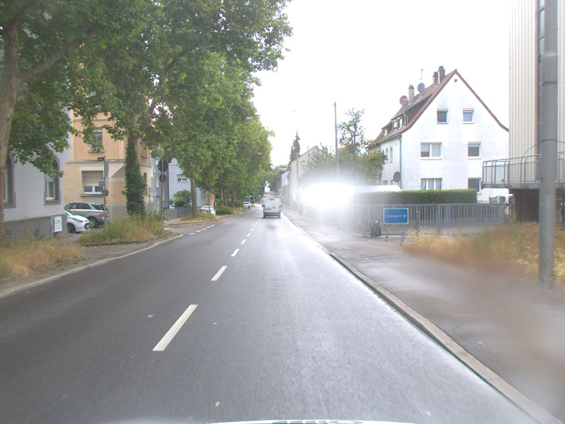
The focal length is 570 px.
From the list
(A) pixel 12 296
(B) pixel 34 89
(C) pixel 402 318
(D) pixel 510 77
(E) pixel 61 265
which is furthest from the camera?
(D) pixel 510 77

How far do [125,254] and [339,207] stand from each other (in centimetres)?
2166

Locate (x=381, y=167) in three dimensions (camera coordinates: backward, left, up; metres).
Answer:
(-49.34, -8.58, 3.70)

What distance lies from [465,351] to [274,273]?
767cm

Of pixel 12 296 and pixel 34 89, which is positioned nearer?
pixel 12 296

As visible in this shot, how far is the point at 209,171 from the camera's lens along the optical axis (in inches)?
2067

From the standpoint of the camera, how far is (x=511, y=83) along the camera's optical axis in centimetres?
2757

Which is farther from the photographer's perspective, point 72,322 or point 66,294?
point 66,294

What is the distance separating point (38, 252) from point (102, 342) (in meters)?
6.64

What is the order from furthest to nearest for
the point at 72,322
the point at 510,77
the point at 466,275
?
the point at 510,77 > the point at 466,275 > the point at 72,322

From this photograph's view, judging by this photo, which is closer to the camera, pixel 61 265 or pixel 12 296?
pixel 12 296

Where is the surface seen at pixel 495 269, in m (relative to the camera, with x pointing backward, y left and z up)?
(-10.93, -4.10, -1.05)

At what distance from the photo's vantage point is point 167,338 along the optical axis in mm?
6769

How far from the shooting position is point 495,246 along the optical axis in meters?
11.9

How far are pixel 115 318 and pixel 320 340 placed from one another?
302cm

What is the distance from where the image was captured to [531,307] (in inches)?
325

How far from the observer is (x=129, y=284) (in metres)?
11.5

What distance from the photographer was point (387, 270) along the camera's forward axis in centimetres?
1332

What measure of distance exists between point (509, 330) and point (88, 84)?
16.7m

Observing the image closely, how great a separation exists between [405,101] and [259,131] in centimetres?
2383

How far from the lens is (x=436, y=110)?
4775 centimetres

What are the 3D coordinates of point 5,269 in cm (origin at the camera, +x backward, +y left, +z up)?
(-1103, 532, -105)

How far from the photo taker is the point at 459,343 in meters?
6.48
